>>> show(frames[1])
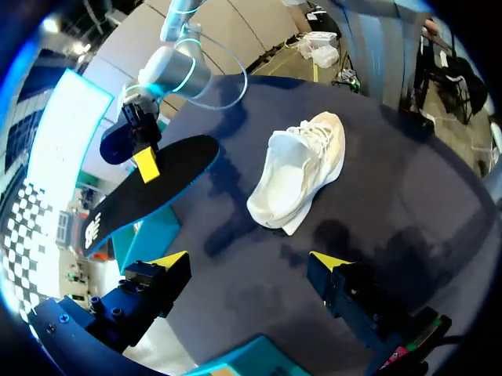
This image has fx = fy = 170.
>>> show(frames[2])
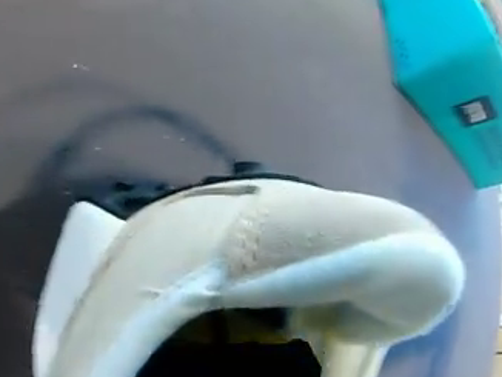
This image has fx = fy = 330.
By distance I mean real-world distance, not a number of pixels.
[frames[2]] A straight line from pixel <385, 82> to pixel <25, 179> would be 34 centimetres long.
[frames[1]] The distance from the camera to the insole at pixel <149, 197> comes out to 15 centimetres.
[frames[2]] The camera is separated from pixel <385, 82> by 33 centimetres.
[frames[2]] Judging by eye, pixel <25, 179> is 11 centimetres from the camera.
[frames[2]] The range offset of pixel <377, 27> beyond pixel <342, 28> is 6 centimetres.
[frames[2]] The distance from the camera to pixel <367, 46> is 32 centimetres.
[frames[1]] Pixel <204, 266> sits 41 centimetres from the camera.
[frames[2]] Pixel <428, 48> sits 31 centimetres from the camera.
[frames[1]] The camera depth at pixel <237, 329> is 30 centimetres.
